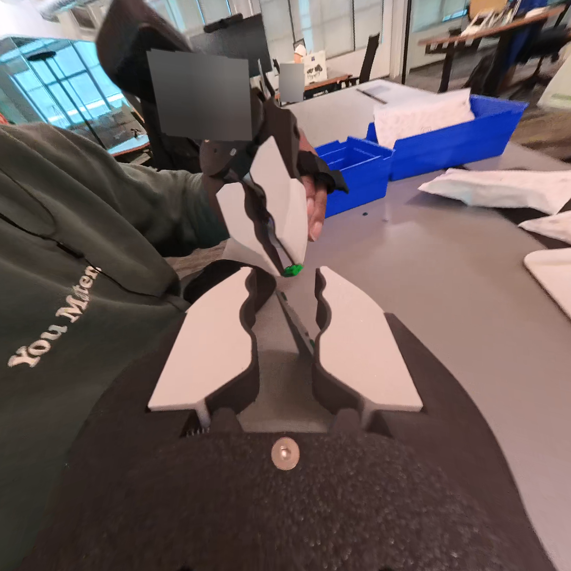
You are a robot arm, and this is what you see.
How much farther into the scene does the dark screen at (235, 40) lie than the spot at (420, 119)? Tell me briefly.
147.1 inches, approximately.

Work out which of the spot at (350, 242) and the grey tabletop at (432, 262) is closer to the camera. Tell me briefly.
Closer: the grey tabletop at (432, 262)

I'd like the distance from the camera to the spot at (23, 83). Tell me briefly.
Its depth is about 171.4 inches.

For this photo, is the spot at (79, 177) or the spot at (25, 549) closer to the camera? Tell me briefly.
The spot at (25, 549) is closer.

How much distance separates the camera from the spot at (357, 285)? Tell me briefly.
I'd say 15.6 inches.

